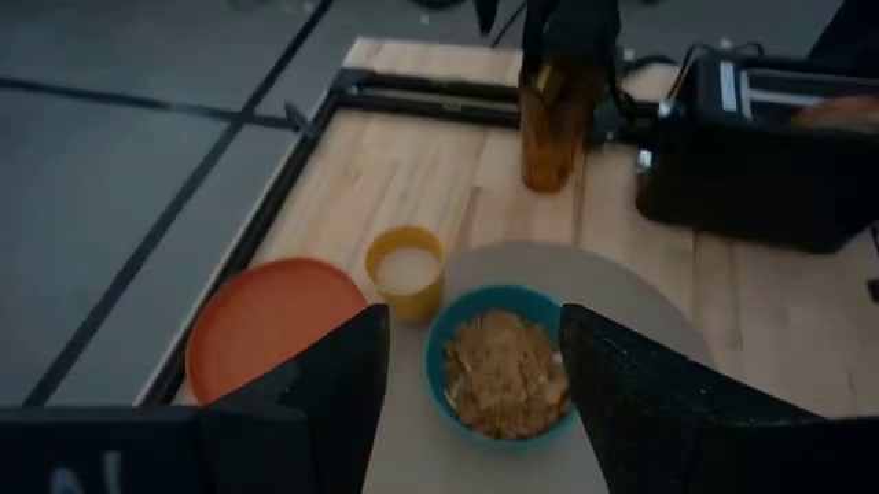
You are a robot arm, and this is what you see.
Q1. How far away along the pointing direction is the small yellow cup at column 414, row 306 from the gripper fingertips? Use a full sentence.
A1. To be level with the small yellow cup at column 414, row 306, the gripper must still advance 29.7 cm.

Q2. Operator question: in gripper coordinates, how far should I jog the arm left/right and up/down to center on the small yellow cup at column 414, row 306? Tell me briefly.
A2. Move 3.9 cm to the left and 14.6 cm down.

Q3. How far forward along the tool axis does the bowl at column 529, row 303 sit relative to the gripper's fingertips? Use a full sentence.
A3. Projected onto the approach axis, the distance from the fingertips to the bowl at column 529, row 303 comes to 30.3 cm.

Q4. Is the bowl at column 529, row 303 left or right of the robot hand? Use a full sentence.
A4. Relative to the end effector, the bowl at column 529, row 303 falls on the right.

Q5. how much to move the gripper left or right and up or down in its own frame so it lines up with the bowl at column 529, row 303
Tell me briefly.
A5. Go 7.5 cm to the right and 14.6 cm down.

